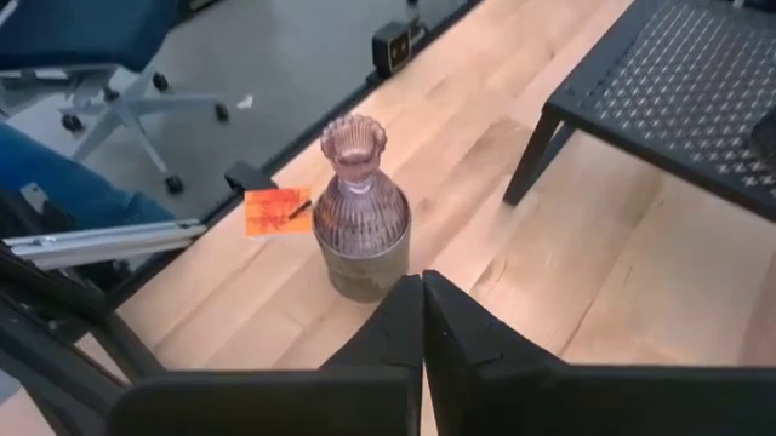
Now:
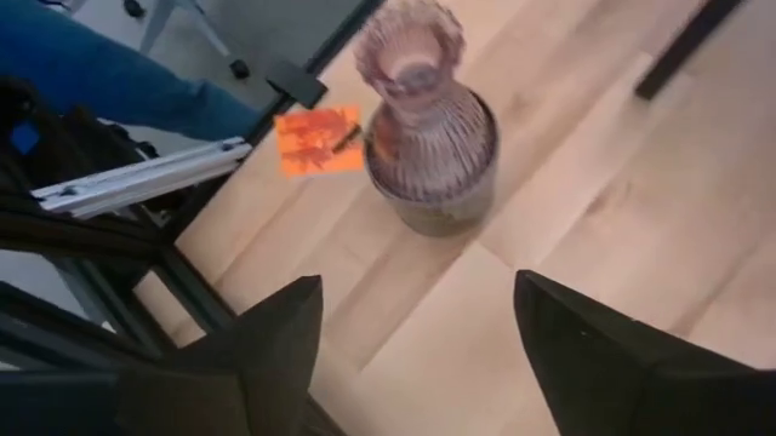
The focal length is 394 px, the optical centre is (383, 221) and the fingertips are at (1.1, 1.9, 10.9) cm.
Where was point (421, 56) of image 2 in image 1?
[360, 149]
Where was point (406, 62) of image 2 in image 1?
[351, 151]
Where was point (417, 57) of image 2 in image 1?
[357, 149]
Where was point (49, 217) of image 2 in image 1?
[19, 260]
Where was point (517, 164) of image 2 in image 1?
[424, 248]
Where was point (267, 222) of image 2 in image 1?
[213, 291]
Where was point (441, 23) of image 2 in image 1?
[373, 129]
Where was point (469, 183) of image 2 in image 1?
[390, 244]
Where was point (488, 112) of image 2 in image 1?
[403, 197]
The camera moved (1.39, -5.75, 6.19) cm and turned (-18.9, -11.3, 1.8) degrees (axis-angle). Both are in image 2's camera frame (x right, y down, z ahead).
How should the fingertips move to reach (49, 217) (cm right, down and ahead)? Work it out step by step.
Match in image 1: (19, 260)
Lens distortion: small
Corrected for the turn = (19, 260) rotated by (18.9, 11.3, -1.8) degrees = (137, 141)
Shift in x = 137 - 49 = 88 px
Pixels from centre = 137 - 383 = -246 px
Depth = (focal length · move right - pixels from centre · move ahead) / shift = (394 · 1.39 - (-246) · 6.19) / 88 = (547.66 - (-1522.74)) / 88 = 2070.4 / 88 = 23.5 cm
Right of the camera ≈ -20.2 cm
Down from the camera ≈ -0.3 cm
From the fingertips = (right, down, depth) - fingertips = (-20.2, -0.3, 23.5) - (1.1, 1.9, 10.9) = (-21.3, -2.2, 12.6) cm
Would the fingertips close on that exact spot? no
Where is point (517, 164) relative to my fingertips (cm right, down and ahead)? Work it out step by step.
Match in image 1: (424, 248)
Lens distortion: small
Corrected for the turn = (424, 248) rotated by (18.9, 11.3, -1.8) degrees = (508, 111)
Shift in y = 111 - 164 = -53 px
Pixels from centre = 111 - 221 = -110 px
Depth = (focal length · move down - pixels from centre · move ahead) / shift = (394 · (-5.75) - (-110) · 6.19) / (-53) = (-2265.5 - (-680.9)) / (-53) = -1584.6 / (-53) = 29.9 cm
Right of the camera = (x - centre x) · depth / focal length = (517 - 383) · 29.9 / 394 = 10.2 cm
Down from the camera = (y - centre y) · depth / focal length = (164 - 221) · 29.9 / 394 = -4.3 cm
From the fingertips = (right, down, depth) - fingertips = (10.2, -4.3, 29.9) - (1.1, 1.9, 10.9) = (9.1, -6.2, 19.0) cm
Would the fingertips close on that exact spot? no
